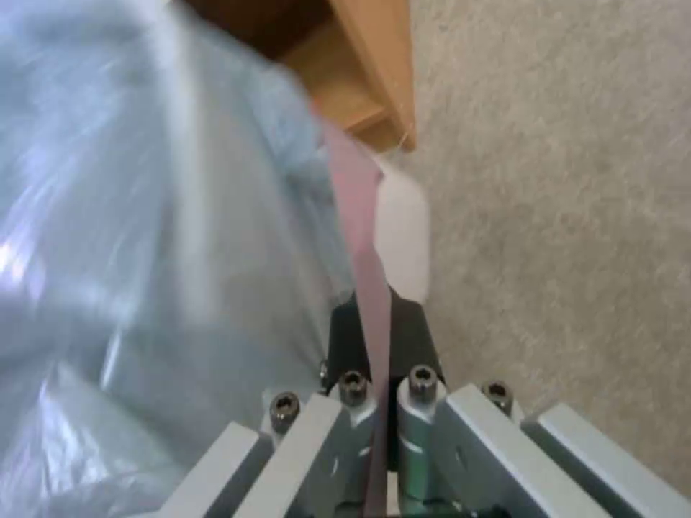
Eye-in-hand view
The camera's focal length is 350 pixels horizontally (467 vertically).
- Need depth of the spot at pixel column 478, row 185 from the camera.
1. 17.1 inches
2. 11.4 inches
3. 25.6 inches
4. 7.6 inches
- 1. 17.1 inches
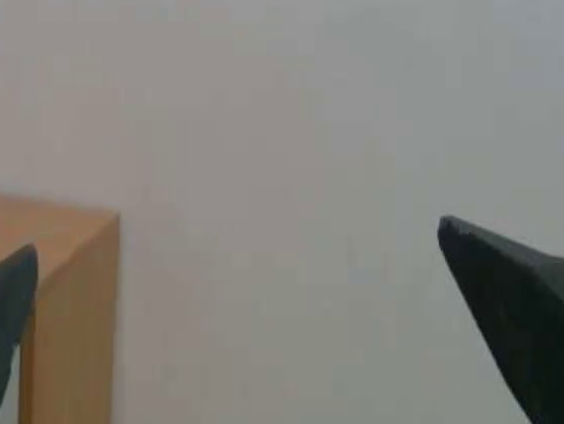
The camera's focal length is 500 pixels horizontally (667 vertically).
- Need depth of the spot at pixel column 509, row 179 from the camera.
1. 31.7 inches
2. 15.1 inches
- 1. 31.7 inches
